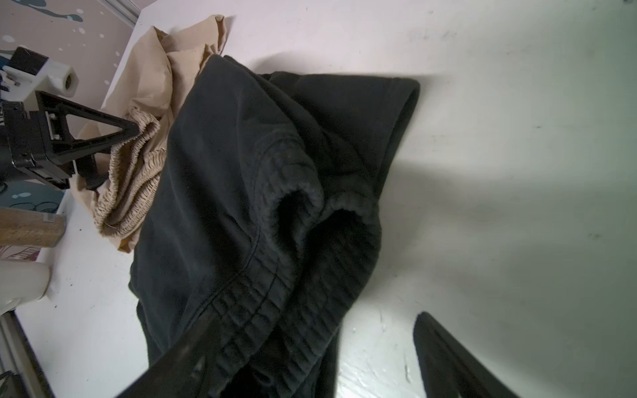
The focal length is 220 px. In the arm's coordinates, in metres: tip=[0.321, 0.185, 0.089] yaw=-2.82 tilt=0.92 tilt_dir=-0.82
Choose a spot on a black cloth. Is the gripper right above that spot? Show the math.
Black cloth: at (257, 247)
Spot straight below the gripper: (350, 310)
Error right in the picture ~ -0.065 m
Error up in the picture ~ 0.036 m
Picture right, in the arm's axes = (cos(yaw), sin(yaw)) = (cos(-2.82), sin(-2.82)) = (-0.949, -0.316)
Picture up, in the arm's axes = (-sin(yaw), cos(yaw)) = (0.316, -0.949)
Move = error right * picture right + error up * picture up = -0.065 * (-0.949, -0.316) + 0.036 * (0.316, -0.949) = (0.073, -0.014) m
Target = tip + move = (0.321, 0.185) + (0.073, -0.014) = (0.394, 0.171) m
Distance to move = sqrt(0.073**2 + (-0.014)**2) = 0.074 m
Lined up (within 0.02 m)? 0.074 >= 0.02, so no
